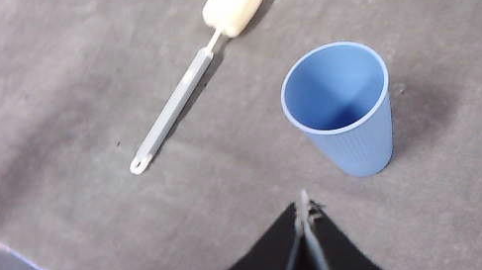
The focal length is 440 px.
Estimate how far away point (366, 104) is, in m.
0.403
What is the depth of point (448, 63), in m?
0.438
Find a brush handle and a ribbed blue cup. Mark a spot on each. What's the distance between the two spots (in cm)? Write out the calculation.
Brush handle: pixel (171, 110), depth ≈ 51.2 cm
Ribbed blue cup: pixel (334, 94), depth ≈ 39.9 cm
Offset across the image ≈ 17.9 cm
Depth offset = 51.2 - 39.9 = 11.3 cm
Straight-line distance = √(offset across the image² + depth offset²) = √(17.9² + 11.3²) = 21.2 cm
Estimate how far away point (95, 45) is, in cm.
63.4
